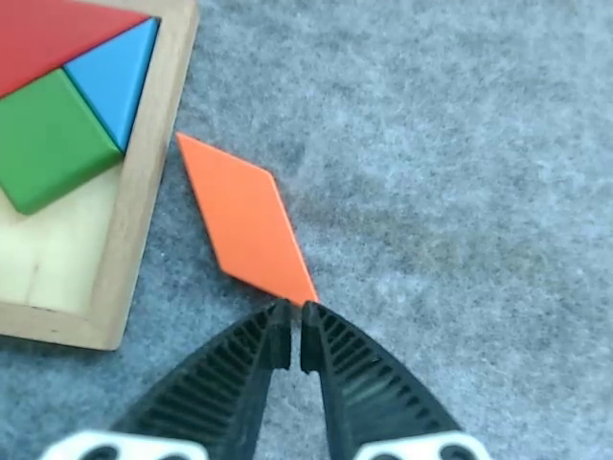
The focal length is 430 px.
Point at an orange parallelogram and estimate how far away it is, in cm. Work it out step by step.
Pixel: (244, 216)
Endpoints: (207, 232), (283, 204)
Size in the image = sqrt((283 - 207)**2 + (232 - 204)**2) = 81 px
Real size ~ 2.5 cm
Distance from the camera = focal length * real size / size in the image = 430 * 2.5 / 81 = 13.3 cm
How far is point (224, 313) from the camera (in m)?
0.139
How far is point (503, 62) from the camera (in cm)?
16.8
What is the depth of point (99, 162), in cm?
13.9
